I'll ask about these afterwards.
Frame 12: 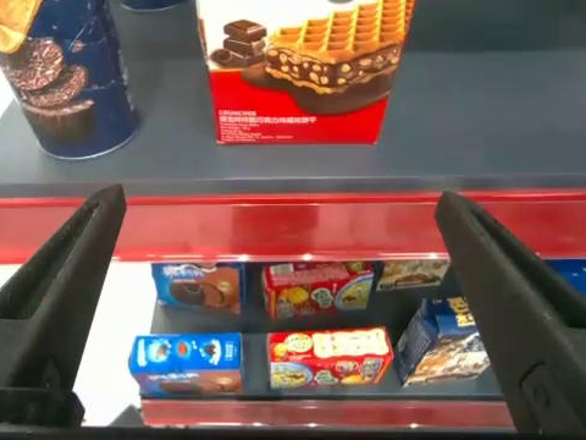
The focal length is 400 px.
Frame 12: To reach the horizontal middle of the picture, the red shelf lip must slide left.
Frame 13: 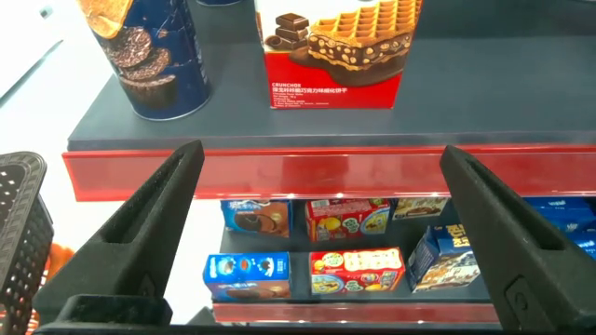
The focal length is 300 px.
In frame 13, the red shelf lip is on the right.
